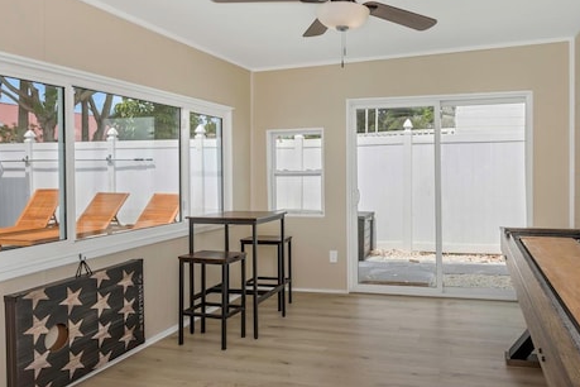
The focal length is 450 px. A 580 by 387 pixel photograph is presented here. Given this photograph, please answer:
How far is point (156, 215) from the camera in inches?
159

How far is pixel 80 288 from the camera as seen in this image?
10.2 ft

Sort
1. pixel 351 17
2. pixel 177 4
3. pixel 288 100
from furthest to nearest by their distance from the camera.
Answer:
pixel 288 100 > pixel 177 4 > pixel 351 17

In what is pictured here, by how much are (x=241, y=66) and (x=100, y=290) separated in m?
2.96

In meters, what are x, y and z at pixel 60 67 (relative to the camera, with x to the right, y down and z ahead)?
(-1.47, -0.82, 3.01)

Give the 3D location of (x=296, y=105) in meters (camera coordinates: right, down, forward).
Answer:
(0.08, -1.03, 5.22)

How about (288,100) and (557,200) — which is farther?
(288,100)

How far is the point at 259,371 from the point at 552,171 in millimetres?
3279

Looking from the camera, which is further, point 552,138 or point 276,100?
point 276,100

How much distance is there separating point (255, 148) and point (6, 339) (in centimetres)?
325

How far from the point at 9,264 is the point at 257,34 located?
258 centimetres

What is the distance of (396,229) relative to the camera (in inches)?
196

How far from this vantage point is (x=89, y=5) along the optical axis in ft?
10.6

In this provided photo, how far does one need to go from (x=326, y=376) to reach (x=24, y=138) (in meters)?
2.43

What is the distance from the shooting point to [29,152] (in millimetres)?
2926

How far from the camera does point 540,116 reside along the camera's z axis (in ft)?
13.8

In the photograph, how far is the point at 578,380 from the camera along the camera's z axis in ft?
3.32

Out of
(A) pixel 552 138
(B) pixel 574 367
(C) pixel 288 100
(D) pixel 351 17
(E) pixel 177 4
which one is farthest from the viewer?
(C) pixel 288 100

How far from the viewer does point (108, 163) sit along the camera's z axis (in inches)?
140

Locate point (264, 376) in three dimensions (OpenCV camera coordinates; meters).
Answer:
(-0.16, 1.22, 3.10)

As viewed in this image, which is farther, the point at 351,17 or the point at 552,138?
the point at 552,138

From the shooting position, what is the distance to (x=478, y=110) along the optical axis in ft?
15.0

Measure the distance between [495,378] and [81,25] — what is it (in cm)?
364
